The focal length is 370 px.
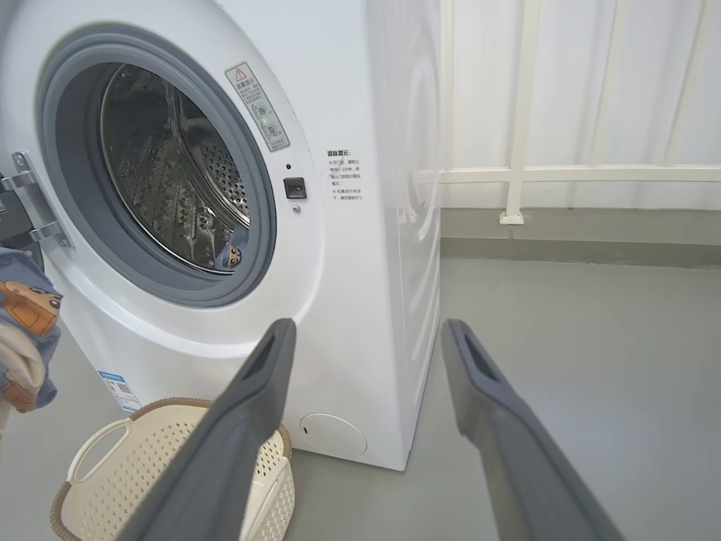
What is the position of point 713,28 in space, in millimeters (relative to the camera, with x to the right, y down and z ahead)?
(809, -556, 796)

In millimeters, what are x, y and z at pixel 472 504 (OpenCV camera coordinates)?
(154, 323, 504)

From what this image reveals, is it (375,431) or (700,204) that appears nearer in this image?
(375,431)

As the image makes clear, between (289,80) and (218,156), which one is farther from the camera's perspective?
(218,156)

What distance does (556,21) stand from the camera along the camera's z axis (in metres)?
0.88

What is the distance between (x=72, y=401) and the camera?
2.605 ft

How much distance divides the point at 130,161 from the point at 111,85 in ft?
0.46

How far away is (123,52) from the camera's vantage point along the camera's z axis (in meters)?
0.34

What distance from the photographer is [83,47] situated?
352mm

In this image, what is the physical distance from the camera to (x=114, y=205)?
0.52m

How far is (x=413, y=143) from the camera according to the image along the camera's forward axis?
1.442ft

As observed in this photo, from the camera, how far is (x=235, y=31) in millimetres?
304

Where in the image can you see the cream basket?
(170, 446)

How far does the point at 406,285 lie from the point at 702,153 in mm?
1018

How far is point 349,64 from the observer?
0.28m

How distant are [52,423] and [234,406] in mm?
957

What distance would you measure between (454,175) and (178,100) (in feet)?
2.48

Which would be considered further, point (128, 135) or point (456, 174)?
point (456, 174)

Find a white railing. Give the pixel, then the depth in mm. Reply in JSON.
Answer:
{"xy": [628, 175], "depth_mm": 980}
